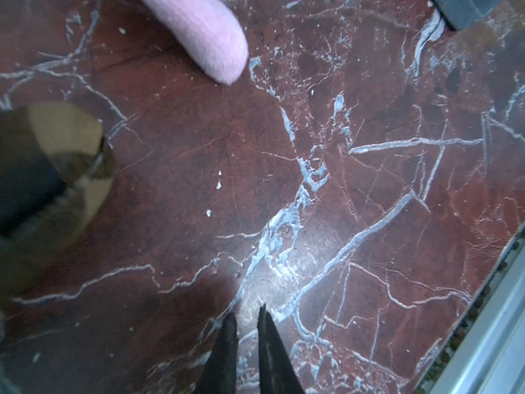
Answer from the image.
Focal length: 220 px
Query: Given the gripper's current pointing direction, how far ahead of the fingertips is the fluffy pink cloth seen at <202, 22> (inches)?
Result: 2.7
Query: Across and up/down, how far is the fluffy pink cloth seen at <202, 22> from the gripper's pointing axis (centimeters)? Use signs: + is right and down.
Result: (-2.2, -11.0)
